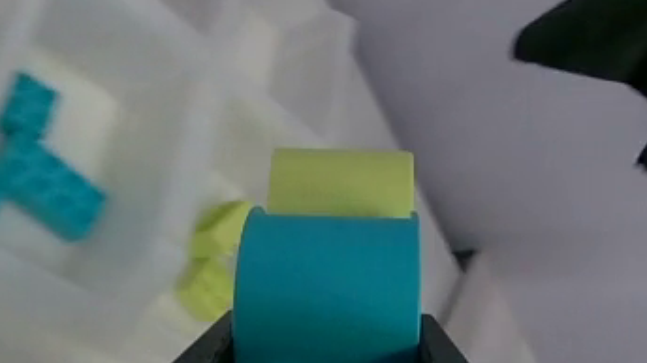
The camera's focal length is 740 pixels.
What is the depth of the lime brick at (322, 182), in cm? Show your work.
Actual span ≈ 2.9 cm
Opposite edges: (270, 181), (413, 185)
Span in pixels = sqrt((413 - 270)^2 + (185 - 181)^2) = 143 px
Depth = focal length * actual span / span in pixels = 740 * 2.9 / 143 = 15.0 cm
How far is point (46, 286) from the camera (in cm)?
38.2
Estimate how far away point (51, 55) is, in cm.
45.3
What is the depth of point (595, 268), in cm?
84.1
